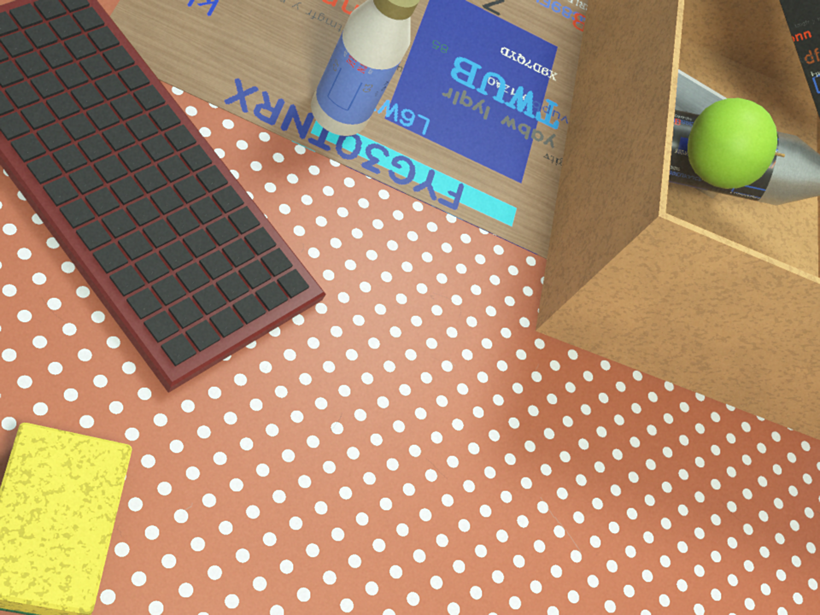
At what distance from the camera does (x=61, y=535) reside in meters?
0.573

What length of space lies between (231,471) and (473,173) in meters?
0.321

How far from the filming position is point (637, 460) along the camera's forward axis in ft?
2.529

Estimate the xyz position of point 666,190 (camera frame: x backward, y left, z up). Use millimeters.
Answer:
(-661, -163, 74)

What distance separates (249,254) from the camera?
712mm

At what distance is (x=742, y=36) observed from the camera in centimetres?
98.8

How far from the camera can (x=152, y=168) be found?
0.714 meters

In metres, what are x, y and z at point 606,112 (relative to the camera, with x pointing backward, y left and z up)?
(-0.814, -0.154, 0.152)

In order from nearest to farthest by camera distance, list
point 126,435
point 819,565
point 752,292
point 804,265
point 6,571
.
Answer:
1. point 6,571
2. point 126,435
3. point 752,292
4. point 819,565
5. point 804,265

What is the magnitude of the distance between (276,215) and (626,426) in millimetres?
303

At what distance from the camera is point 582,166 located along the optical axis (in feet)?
2.694

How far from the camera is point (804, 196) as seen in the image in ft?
2.757

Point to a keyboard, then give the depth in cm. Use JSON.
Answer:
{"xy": [137, 193], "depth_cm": 70.2}

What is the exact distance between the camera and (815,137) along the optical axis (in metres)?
1.008

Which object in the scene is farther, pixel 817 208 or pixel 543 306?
pixel 817 208

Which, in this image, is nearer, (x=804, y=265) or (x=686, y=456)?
(x=686, y=456)

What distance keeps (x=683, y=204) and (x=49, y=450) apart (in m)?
0.566

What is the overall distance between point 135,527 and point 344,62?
1.148 feet
